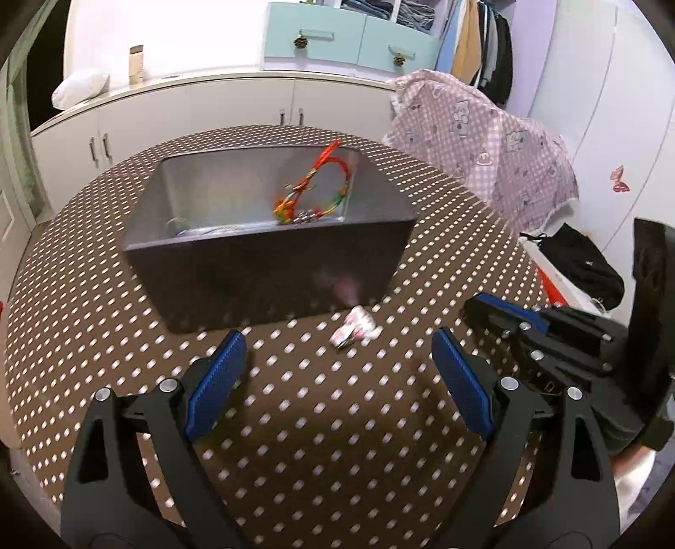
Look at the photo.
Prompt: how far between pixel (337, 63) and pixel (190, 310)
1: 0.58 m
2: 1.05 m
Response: 2

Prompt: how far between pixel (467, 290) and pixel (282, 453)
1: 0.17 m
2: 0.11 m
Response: 1

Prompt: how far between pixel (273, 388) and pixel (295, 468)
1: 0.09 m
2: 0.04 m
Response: 2

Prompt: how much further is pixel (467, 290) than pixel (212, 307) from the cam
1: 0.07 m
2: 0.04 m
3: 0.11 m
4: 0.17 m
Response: 1

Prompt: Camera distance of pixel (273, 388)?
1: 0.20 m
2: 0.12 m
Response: 2

